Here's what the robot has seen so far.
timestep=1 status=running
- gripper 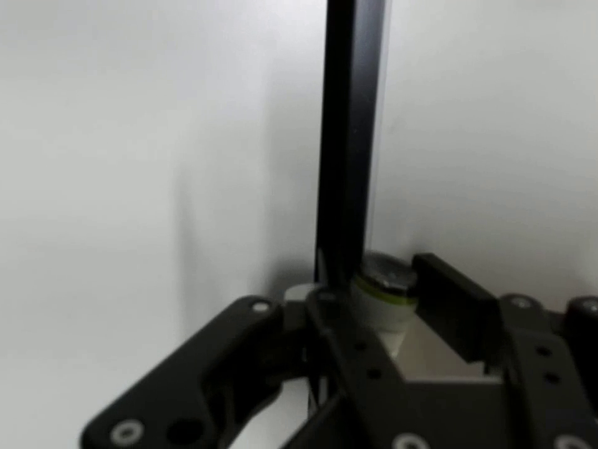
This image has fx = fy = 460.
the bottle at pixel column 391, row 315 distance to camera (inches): 5.8
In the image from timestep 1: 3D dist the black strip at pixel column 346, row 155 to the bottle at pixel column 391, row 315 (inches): 2.2
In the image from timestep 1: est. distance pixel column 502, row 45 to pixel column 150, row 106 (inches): 4.7
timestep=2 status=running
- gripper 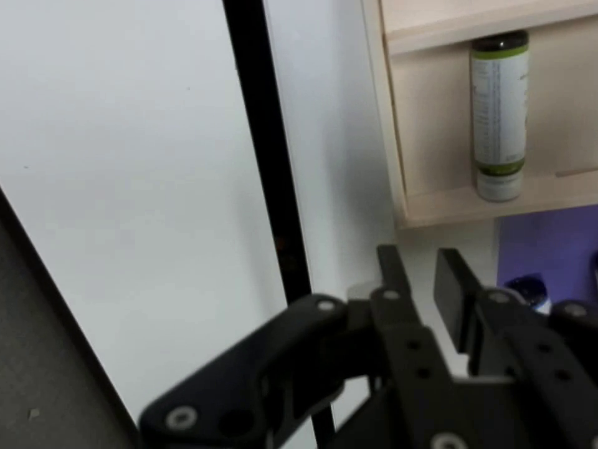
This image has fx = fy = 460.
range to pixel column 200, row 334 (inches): 13.3
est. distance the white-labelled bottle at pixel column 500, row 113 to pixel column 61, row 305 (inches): 12.7
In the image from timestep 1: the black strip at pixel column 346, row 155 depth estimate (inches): 6.1
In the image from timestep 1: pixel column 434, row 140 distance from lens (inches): 6.0
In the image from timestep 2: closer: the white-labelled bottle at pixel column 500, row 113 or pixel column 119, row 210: white-labelled bottle at pixel column 500, row 113
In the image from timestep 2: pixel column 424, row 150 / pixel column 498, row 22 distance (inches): 2.7
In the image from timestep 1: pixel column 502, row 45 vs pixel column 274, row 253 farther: pixel column 274, row 253
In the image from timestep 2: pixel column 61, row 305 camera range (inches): 13.8
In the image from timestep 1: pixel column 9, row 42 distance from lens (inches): 6.5
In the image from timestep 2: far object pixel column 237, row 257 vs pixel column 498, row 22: pixel column 237, row 257
